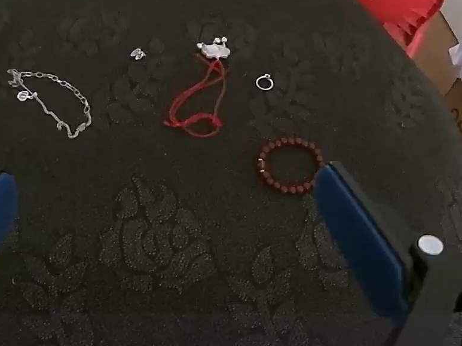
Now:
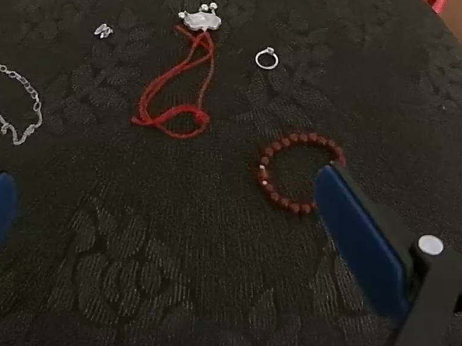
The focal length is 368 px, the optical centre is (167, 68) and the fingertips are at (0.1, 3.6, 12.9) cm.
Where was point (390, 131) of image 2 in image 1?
[359, 140]
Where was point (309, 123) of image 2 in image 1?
[296, 131]
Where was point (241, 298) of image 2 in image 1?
[246, 253]
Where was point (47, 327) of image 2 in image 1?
[98, 276]
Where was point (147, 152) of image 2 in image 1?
[175, 146]
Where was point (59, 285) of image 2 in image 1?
[109, 243]
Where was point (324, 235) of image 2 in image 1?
[306, 210]
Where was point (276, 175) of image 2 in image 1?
[271, 166]
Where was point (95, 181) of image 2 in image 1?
[136, 167]
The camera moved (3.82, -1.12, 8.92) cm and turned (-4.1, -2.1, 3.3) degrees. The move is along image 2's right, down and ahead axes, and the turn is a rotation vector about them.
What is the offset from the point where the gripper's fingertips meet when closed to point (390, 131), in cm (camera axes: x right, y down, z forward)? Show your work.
Match in image 1: (359, 140)
Lens distortion: noticeable, but triangulation still works here
Corrected for the turn = (359, 140) rotated by (4.1, 2.1, -3.3) degrees = (378, 103)
Parallax in y = 103 - 131 = -28 px
Pixels from centre = 103 - 68 = 35 px
Depth = (focal length × move down - pixels from centre × move ahead) / parallax = (368 × (-1.12) - 35 × 8.92) / (-28) = (-412.16 - 312.2) / (-28) = -724.36 / (-28) = 25.9 cm
Right of the camera ≈ 18.3 cm
Down from the camera ≈ 5.2 cm
Offset = (right, down, depth) - fingertips = (18.3, 5.2, 25.9) - (0.1, 3.6, 12.9) = (18.2, 1.6, 13.0) cm
Would the fingertips close on that exact spot? no
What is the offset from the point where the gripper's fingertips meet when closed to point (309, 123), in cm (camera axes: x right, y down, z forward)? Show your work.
Match in image 1: (296, 131)
Lens distortion: noticeable, but triangulation still works here
Corrected for the turn = (296, 131) rotated by (4.1, 2.1, -3.3) degrees = (313, 97)
Parallax in y = 97 - 123 = -26 px
Pixels from centre = 97 - 68 = 29 px
Depth = (focal length × move down - pixels from centre × move ahead) / parallax = (368 × (-1.12) - 29 × 8.92) / (-26) = (-412.16 - 258.68) / (-26) = -670.84 / (-26) = 25.8 cm
Right of the camera ≈ 10.6 cm
Down from the camera ≈ 4.1 cm
Offset = (right, down, depth) - fingertips = (10.6, 4.1, 25.8) - (0.1, 3.6, 12.9) = (10.5, 0.5, 12.9) cm
Would the fingertips close on that exact spot? no
